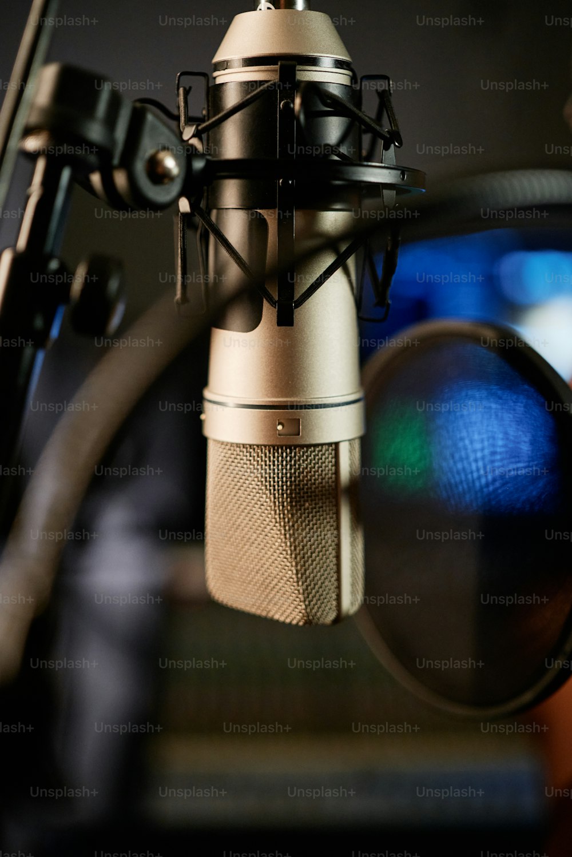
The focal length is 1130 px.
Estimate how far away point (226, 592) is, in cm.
42.8
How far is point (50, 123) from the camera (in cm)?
31.0
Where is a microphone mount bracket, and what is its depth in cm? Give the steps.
Location: (297, 179)
Opposite edges: (189, 164), (422, 189)
Span in pixels = √((422 − 189)² + (189 − 164)²) = 234 px
True span ≈ 7.7 cm
Distance from the camera = focal length × true span ÷ span in pixels = 1130 × 7.7 ÷ 234 = 37.2 cm
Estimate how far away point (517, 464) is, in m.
0.43
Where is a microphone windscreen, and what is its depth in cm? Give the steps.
Location: (284, 531)
Opposite edges: (265, 447), (306, 623)
Span in pixels = √((306 − 265)² + (623 − 447)²) = 181 px
True span ≈ 6.7 cm
Distance from the camera = focal length × true span ÷ span in pixels = 1130 × 6.7 ÷ 181 = 41.8 cm
